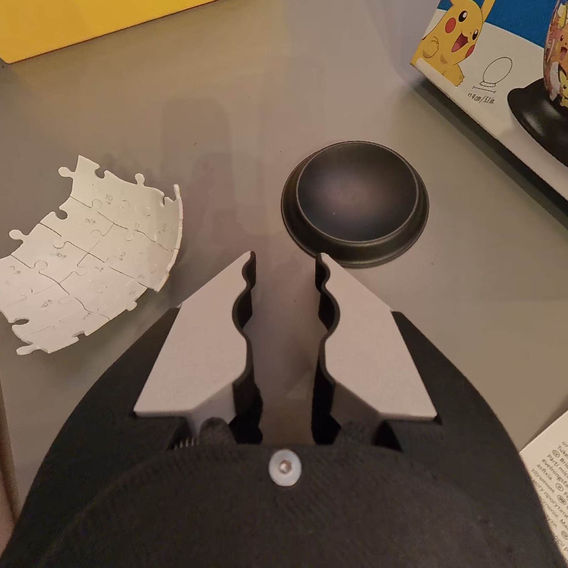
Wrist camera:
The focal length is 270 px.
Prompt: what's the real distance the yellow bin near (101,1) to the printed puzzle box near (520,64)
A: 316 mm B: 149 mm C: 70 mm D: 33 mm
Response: A

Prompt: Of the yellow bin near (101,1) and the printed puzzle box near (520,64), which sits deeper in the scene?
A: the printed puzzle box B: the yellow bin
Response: B

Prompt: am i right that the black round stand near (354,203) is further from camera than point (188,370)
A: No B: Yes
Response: B

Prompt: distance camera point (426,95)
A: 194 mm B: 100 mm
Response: A

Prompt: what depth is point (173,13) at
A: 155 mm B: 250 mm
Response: B

